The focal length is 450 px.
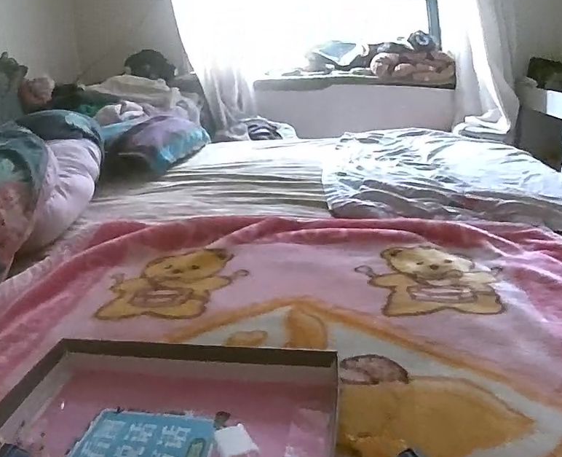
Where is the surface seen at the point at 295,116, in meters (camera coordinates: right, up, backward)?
(0.107, 0.742, -2.890)

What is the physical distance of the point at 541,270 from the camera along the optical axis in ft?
1.98

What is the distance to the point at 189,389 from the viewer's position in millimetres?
404

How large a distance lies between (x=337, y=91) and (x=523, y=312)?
99.11 inches

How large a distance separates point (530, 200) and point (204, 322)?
29.00 inches

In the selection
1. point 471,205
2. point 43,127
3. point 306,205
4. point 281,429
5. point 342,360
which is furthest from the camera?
point 43,127

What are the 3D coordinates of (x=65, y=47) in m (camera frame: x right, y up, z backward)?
(-1.348, 1.291, -2.581)

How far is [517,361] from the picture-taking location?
41.4 cm

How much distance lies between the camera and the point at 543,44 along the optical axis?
242.2cm

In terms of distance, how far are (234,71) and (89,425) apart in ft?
8.70

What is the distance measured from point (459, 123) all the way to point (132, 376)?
2.80m

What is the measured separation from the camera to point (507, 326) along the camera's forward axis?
1.562ft

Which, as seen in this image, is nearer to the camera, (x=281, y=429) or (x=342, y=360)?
(x=281, y=429)

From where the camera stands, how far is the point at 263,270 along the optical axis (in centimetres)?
65.4

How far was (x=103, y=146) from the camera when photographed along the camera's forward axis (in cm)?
130.3

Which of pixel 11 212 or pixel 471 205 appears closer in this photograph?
pixel 11 212

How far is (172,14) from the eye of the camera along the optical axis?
2654mm

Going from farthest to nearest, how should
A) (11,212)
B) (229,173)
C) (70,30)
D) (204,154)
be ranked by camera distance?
(70,30) > (204,154) > (229,173) > (11,212)

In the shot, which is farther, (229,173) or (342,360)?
(229,173)

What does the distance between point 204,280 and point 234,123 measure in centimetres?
222.7

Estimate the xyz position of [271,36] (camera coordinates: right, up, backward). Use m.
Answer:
(-0.020, 1.373, -2.973)

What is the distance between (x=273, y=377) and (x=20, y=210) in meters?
0.52

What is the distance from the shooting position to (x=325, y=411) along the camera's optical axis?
0.37 metres
